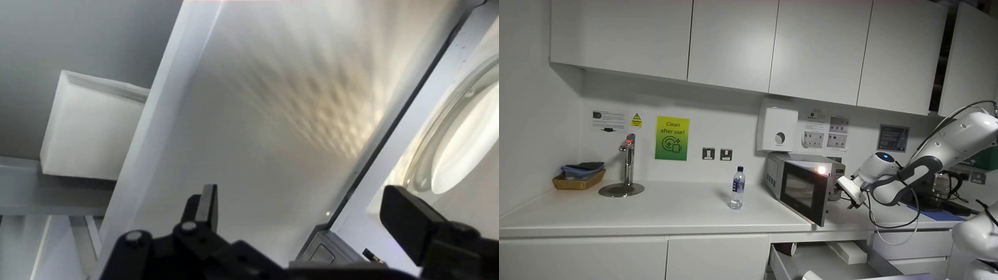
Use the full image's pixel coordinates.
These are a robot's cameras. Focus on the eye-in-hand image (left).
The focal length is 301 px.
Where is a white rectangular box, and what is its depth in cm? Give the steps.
Position in the image: (88, 126)
Edge pixels: (80, 177), (105, 79)
Size in the image = sqrt((105 - 80)^2 + (177 - 79)^2) = 101 px
Physical size: about 12.3 cm
Depth = focal length * physical size / size in the image = 301 * 12.3 / 101 = 36.7 cm
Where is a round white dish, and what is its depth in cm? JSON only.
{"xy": [476, 132], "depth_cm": 46.2}
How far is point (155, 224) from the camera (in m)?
0.27
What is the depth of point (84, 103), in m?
0.33
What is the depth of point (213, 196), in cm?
14.2
